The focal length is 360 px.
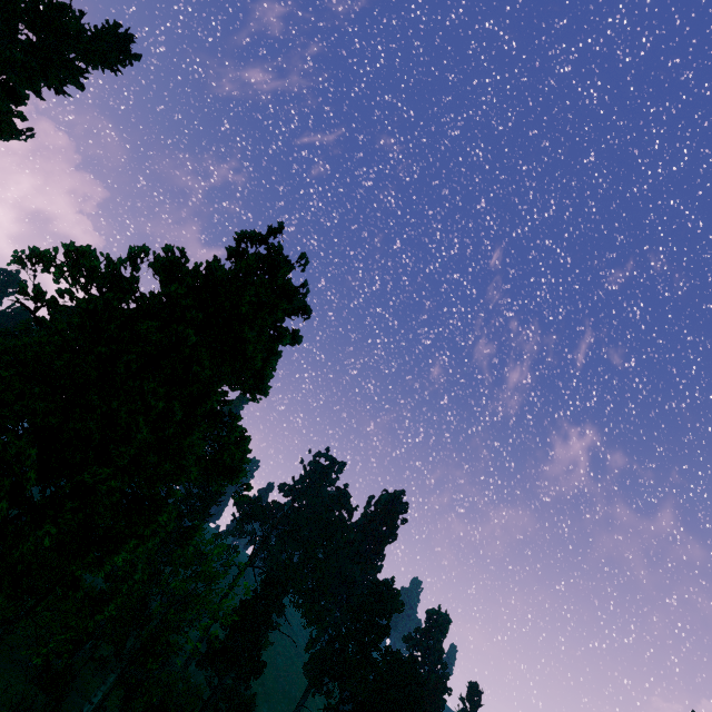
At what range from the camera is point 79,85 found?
55.4m

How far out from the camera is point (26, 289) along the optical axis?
1302cm

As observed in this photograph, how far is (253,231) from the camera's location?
60.5 feet

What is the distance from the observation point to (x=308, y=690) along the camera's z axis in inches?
2618

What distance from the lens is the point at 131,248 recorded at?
41.7ft

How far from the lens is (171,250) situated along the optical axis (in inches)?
563

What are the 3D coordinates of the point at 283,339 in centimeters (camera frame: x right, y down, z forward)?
(-345, -76, 1688)

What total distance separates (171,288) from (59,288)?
5.00m

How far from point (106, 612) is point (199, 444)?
296 inches

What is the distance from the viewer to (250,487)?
21.0 m

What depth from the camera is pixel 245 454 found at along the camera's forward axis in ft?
68.4

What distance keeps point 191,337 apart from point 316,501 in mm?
71279

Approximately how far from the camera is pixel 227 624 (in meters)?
42.7

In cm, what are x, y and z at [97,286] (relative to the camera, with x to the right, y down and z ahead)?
(-831, -223, 1144)

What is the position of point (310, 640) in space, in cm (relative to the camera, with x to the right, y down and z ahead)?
(-846, 5340, 6688)

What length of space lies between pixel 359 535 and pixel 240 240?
76.7 metres

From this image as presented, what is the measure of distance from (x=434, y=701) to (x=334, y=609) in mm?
30553
